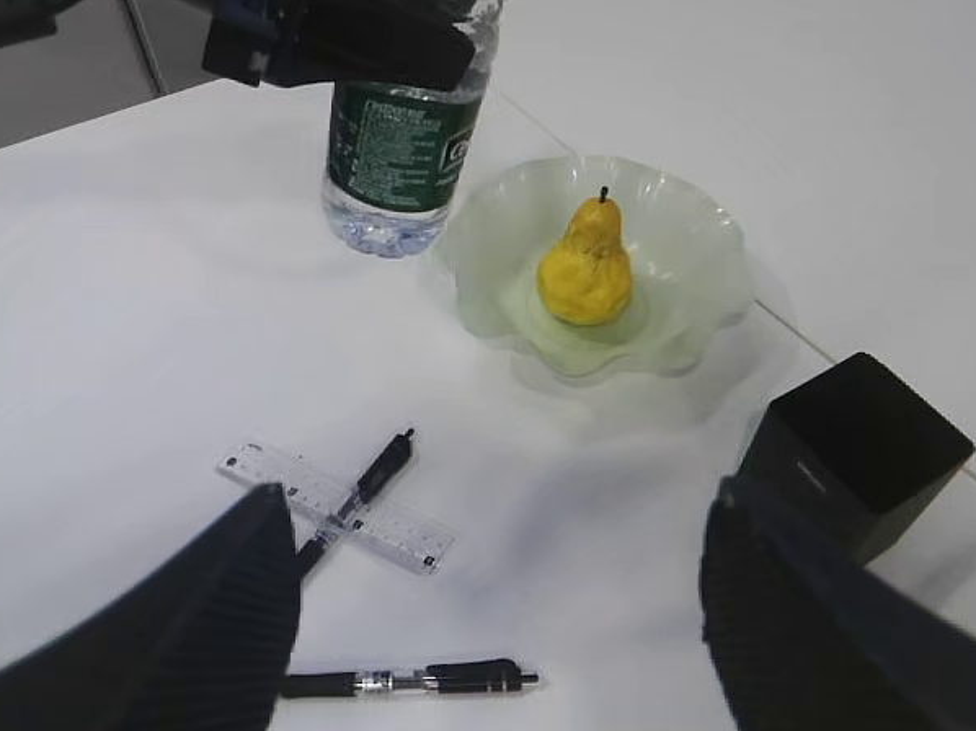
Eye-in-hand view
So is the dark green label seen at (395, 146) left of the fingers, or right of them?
I'm going with left.

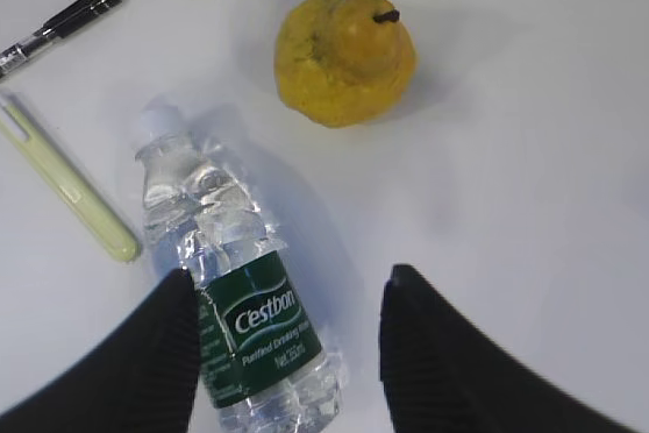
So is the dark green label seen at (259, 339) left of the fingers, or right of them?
I'm going with left.

